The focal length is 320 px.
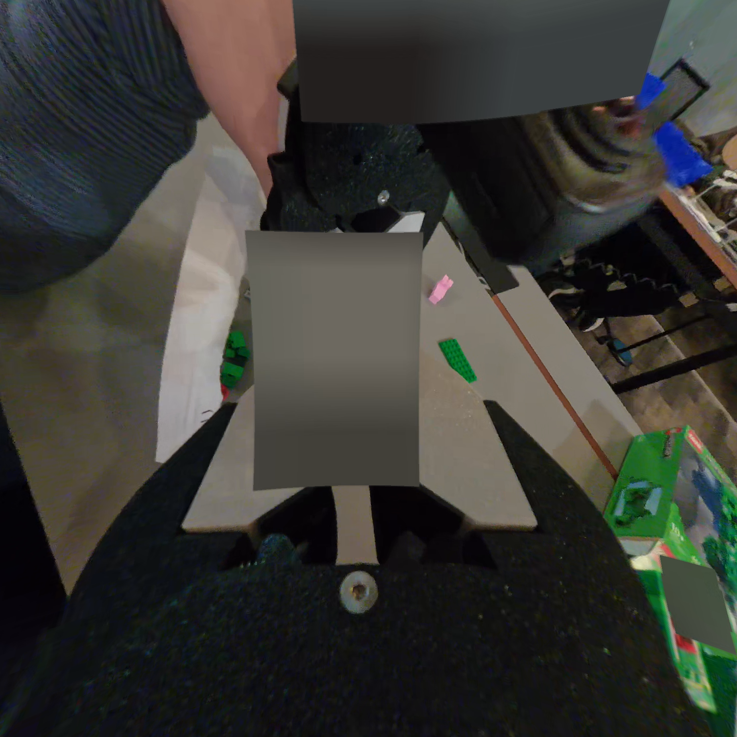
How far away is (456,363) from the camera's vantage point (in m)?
0.43

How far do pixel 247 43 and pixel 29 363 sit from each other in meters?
0.25

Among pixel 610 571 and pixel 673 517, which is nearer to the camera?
pixel 610 571

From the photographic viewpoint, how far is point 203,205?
17.8cm

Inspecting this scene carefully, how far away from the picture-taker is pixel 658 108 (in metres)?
1.94

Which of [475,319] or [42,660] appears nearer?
[42,660]

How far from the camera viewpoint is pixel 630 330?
2740 millimetres

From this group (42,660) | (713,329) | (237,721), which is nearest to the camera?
(237,721)

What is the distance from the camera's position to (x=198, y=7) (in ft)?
0.35

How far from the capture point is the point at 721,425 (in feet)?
9.23

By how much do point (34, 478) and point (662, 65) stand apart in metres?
4.38

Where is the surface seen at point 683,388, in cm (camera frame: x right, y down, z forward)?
(266.0, 17.7, 276.3)

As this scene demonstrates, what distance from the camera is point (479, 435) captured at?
0.08 meters

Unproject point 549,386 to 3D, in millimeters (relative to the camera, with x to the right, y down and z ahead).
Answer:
(290, 30, 521)

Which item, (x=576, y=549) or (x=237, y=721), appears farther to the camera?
(x=576, y=549)

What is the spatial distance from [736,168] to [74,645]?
1849 millimetres

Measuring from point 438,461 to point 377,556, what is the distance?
241mm

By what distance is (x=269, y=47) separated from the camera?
112 mm

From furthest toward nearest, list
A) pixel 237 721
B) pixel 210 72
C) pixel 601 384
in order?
pixel 601 384
pixel 210 72
pixel 237 721

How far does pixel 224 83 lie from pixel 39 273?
0.20 m

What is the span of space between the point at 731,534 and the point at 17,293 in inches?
31.80

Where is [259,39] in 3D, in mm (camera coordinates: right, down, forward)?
(-37, -112, 111)

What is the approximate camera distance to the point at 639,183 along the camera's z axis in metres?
0.07
